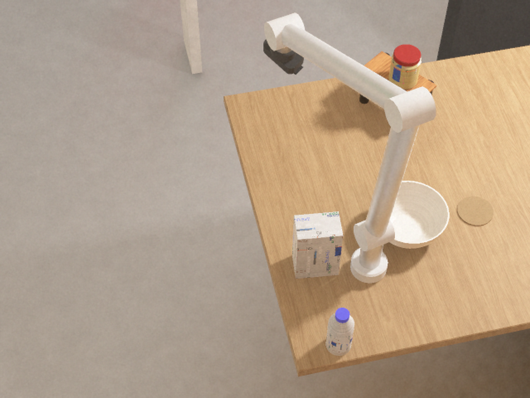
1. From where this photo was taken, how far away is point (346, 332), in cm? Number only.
198
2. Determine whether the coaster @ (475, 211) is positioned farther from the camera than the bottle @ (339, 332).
yes
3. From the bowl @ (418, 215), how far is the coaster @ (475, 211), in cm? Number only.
14
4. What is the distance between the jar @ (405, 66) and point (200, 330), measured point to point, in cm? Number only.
108
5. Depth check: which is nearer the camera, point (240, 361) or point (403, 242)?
point (403, 242)
